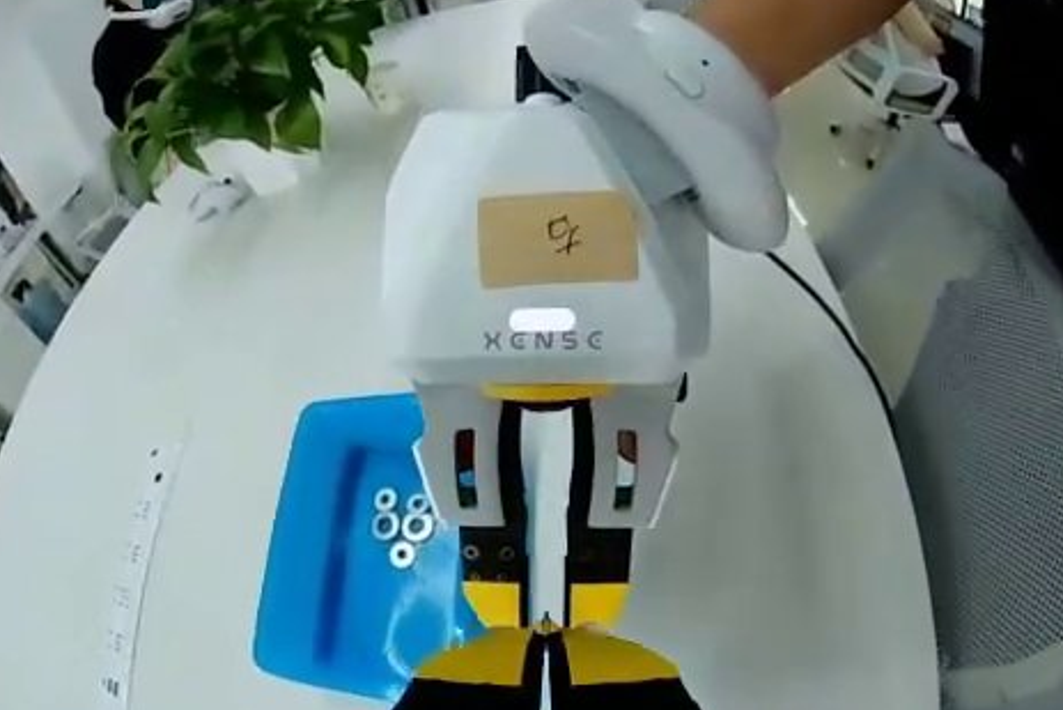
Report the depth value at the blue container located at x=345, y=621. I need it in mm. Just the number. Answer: 256
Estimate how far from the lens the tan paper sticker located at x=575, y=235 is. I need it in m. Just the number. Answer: 0.073
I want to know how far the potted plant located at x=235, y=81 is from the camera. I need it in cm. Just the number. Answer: 37.5
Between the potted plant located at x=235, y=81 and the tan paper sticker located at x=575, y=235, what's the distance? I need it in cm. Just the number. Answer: 58.4
